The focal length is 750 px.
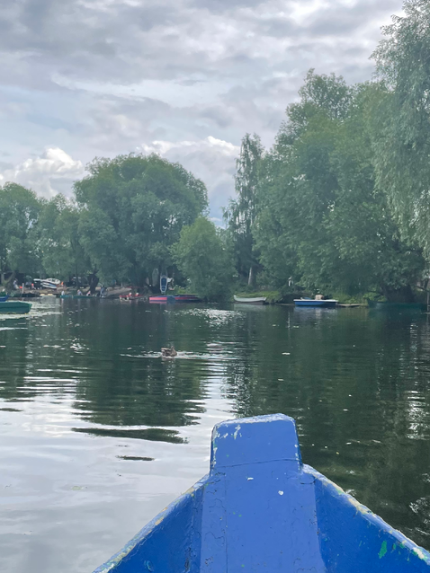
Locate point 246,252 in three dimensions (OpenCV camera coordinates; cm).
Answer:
(330, -341, 7700)

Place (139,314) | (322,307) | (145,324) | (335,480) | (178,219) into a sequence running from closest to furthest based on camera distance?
(335,480) → (145,324) → (139,314) → (322,307) → (178,219)

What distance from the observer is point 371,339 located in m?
23.7

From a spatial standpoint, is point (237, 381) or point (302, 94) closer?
point (237, 381)

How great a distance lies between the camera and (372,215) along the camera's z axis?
159 ft

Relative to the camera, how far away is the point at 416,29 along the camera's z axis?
91.2 ft

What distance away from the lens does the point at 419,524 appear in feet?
18.5

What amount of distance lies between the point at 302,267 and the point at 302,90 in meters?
16.4

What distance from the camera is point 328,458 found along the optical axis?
25.6 feet

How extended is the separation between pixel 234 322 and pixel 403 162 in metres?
11.1

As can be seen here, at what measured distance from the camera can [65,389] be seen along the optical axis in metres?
12.9

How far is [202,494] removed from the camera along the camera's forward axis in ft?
12.6

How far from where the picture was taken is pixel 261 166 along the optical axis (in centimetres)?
6925

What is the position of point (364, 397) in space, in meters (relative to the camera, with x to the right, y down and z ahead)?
(2.44, 1.81, 12.01)

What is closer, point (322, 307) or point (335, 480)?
point (335, 480)

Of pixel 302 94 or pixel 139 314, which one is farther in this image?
pixel 302 94

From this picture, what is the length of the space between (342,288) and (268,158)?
15.8 m

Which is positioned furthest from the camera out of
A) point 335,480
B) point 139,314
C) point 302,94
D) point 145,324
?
point 302,94

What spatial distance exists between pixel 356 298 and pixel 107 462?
163 ft

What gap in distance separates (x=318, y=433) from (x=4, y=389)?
616 centimetres

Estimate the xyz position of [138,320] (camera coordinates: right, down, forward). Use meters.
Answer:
(-3.83, 1.71, 37.41)

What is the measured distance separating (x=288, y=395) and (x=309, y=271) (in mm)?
46483

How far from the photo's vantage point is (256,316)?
4231 cm
